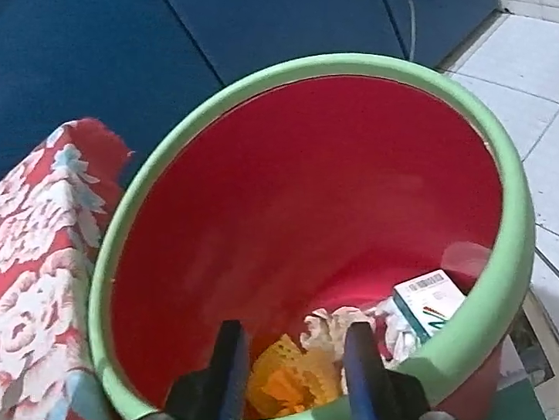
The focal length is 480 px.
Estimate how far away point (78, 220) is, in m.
0.316
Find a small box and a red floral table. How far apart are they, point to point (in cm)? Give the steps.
Small box: at (428, 301), depth ≈ 38.2 cm
Red floral table: at (15, 259), depth ≈ 31.0 cm
Gap in the image plane ≈ 32.2 cm
Depth gap = 38.2 - 31.0 = 7.2 cm
Total distance = sqrt(gap in the image plane^2 + depth gap^2) = sqrt(32.2^2 + 7.2^2) = 33.0 cm
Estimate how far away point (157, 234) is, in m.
0.310
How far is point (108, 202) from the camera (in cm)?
38.9
